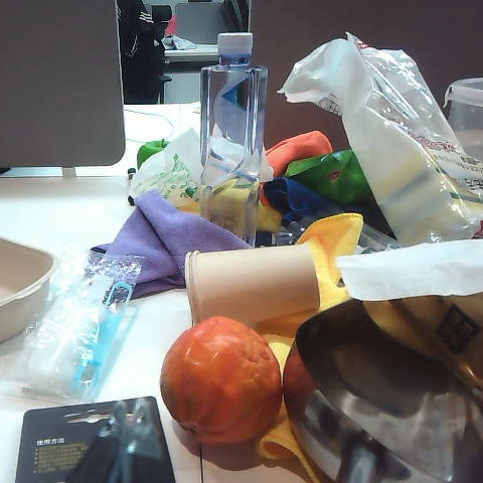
- Can you tell me the distance from the gripper's fingers to the yellow cloth at (332,236)?
a. 169.5 cm
b. 78.9 cm
c. 36.7 cm
- c
- would 6 cm of forward travel leave the gripper short of the orange ball at (220,382)
a. Yes
b. No
- a
- The orange ball at (220,382) right of the gripper?
a. Yes
b. No
- a
